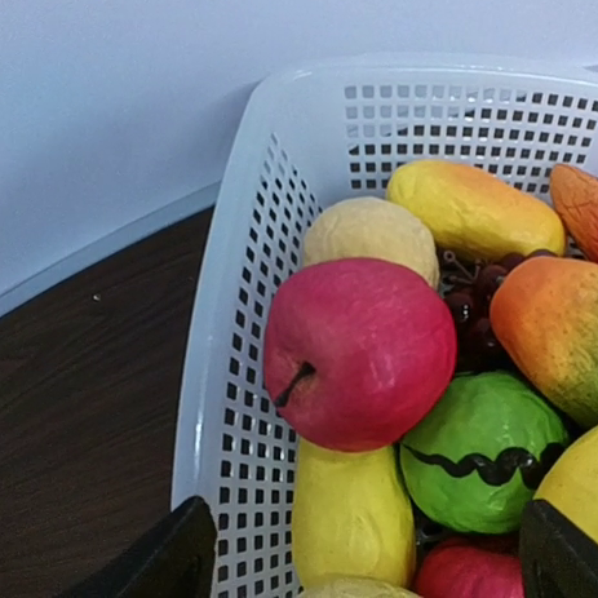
Q: Answer with one object name: which is closer to the gripper's fingertips, the round red toy fruit at <461, 568> or the white basket at <327, 129>?
A: the round red toy fruit
Q: The bumpy yellow-green fruit at <360, 226>: which way does the round red toy fruit at <461, 568> have to move to get there, right or left?
A: left
Q: Can you tell me whether the gripper should move up or down in the image to get closer to the bumpy yellow-green fruit at <360, 226>?
A: up
